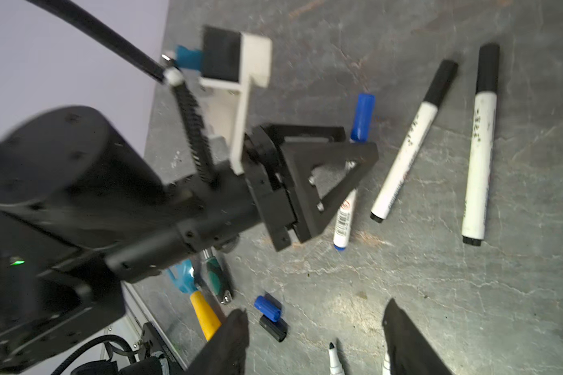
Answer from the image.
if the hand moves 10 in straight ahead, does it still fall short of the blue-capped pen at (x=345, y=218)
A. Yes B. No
B. No
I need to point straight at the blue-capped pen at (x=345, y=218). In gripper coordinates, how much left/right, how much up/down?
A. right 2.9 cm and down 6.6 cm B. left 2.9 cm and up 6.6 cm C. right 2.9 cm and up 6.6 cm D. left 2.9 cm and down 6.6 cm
A. right 2.9 cm and down 6.6 cm
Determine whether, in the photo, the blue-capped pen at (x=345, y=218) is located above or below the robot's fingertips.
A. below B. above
B. above
